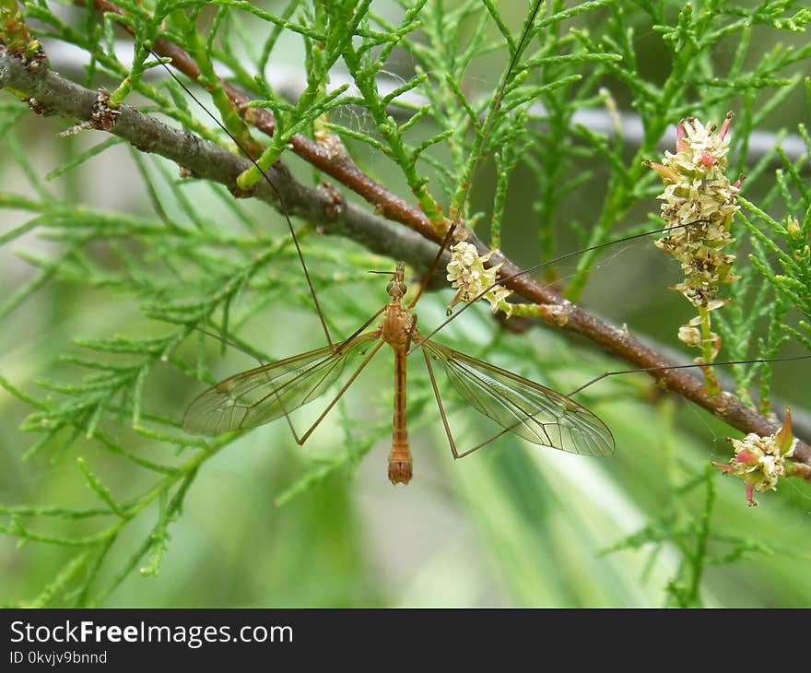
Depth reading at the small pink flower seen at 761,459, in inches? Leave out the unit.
4.1
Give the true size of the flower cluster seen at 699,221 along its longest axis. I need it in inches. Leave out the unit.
0.8
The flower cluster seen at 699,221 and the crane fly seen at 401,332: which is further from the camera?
crane fly
